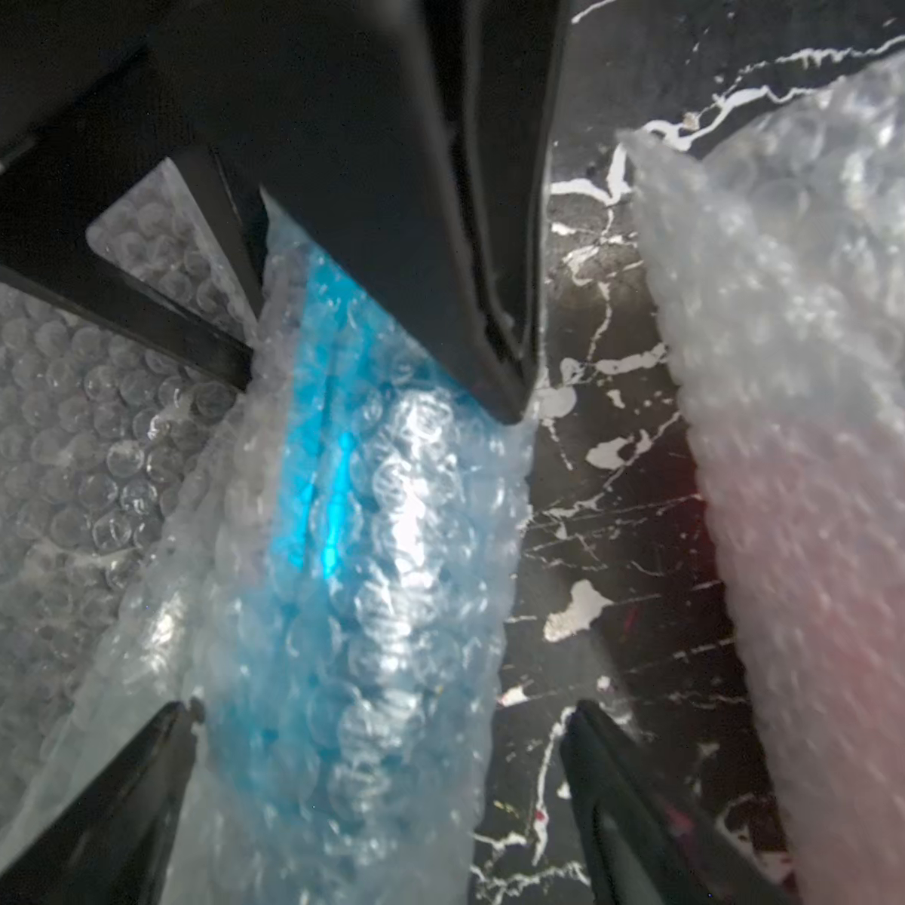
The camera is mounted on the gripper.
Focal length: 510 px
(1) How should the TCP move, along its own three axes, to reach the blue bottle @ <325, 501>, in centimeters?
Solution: Left by 1.1 cm; up by 3.6 cm; forward by 1.7 cm.
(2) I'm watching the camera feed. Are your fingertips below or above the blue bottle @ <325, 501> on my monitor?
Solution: Below.
